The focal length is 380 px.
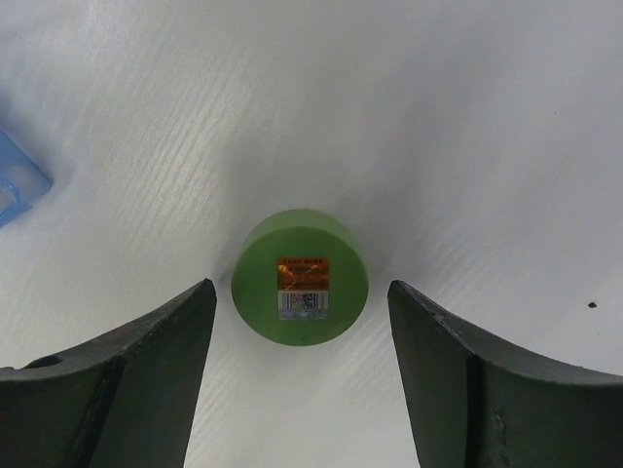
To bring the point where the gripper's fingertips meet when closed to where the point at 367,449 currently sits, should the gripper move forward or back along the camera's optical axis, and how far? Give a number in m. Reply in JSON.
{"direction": "forward", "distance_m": 0.040}

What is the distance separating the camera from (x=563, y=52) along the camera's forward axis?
0.414 feet

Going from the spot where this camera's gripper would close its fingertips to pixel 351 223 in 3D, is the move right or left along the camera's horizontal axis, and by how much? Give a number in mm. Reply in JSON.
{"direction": "right", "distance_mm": 19}

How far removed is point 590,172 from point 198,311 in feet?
0.492

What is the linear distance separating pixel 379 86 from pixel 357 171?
30 millimetres

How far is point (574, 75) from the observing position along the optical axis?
129 mm

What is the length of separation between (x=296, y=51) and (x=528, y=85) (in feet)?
0.263

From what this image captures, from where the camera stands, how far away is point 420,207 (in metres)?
0.144

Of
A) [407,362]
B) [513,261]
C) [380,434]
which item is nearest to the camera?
[407,362]

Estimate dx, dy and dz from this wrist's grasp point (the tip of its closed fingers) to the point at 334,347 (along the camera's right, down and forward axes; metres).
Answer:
(0.014, 0.028, 0.017)

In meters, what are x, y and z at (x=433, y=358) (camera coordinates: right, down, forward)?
(0.031, 0.030, 0.096)

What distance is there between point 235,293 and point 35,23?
10.8cm

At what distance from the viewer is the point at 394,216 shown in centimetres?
14.6

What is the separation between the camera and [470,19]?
0.122 m

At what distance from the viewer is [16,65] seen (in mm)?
125

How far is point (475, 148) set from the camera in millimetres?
137

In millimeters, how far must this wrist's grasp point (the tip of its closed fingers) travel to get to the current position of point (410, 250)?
45

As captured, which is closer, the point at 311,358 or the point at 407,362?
the point at 407,362

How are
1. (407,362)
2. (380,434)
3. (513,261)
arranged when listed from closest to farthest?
(407,362)
(513,261)
(380,434)

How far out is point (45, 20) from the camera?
4.73 inches

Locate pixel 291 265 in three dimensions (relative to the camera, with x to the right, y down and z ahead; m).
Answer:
(-0.007, 0.010, 0.132)

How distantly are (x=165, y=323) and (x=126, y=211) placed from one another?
2.50 inches

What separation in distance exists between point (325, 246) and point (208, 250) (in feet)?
0.160

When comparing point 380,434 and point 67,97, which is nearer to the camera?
point 67,97

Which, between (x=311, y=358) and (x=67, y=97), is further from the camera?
(x=311, y=358)

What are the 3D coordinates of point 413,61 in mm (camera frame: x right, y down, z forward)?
(34, -59, 127)

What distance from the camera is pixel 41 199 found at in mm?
140
